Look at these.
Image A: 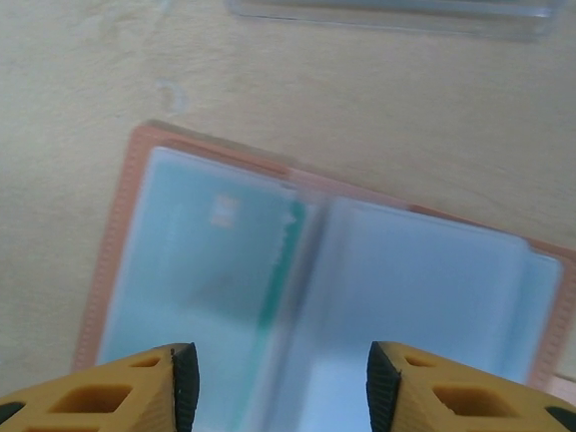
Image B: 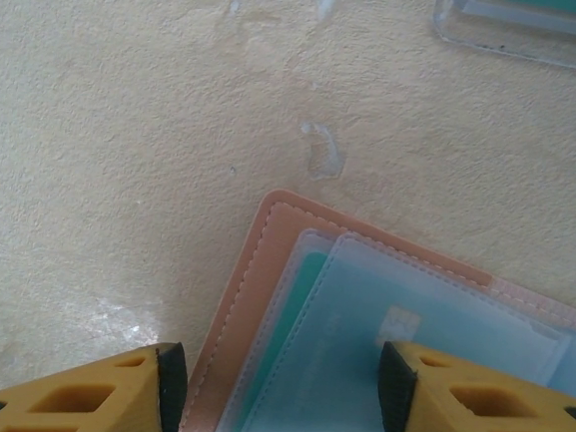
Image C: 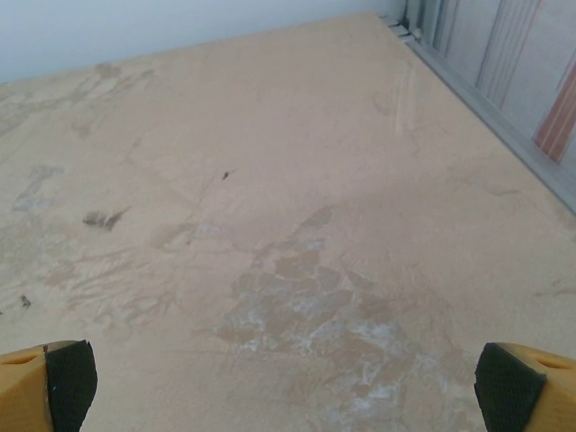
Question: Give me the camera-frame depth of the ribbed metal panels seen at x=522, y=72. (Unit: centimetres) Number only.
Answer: 37.3

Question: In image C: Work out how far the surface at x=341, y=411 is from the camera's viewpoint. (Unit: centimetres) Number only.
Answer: 19.3

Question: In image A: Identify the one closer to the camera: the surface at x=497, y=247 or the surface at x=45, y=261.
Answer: surface at x=497, y=247

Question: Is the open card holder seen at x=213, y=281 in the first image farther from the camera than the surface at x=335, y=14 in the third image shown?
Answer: Nope

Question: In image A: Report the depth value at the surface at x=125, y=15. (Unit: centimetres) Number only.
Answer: 14.5

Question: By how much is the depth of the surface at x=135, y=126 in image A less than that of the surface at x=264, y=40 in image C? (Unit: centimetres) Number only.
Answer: 32.5

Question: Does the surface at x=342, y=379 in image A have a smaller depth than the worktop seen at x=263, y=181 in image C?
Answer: Yep

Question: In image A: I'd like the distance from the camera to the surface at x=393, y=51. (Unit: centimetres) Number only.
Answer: 13.4

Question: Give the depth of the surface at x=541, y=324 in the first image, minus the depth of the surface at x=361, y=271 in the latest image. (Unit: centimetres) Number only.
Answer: -11.9

